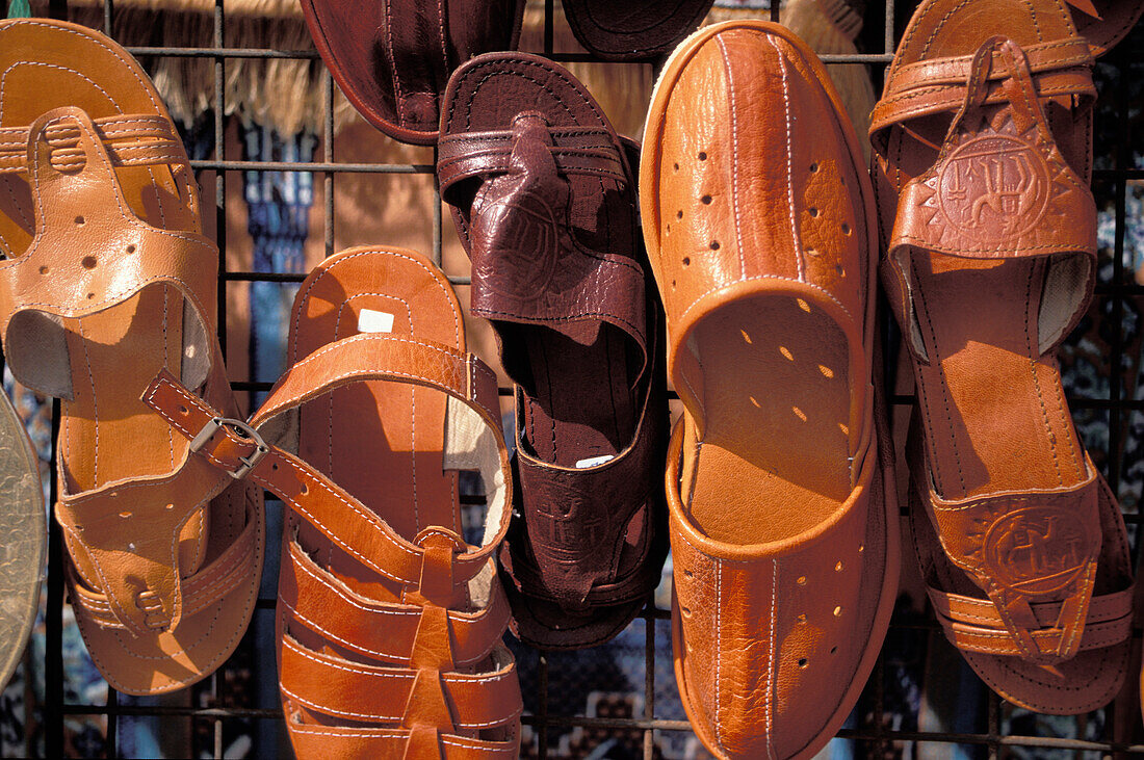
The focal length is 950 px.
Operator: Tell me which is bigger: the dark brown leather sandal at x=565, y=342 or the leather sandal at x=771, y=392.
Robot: leather sandal
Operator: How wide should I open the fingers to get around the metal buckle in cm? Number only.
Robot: 2.2
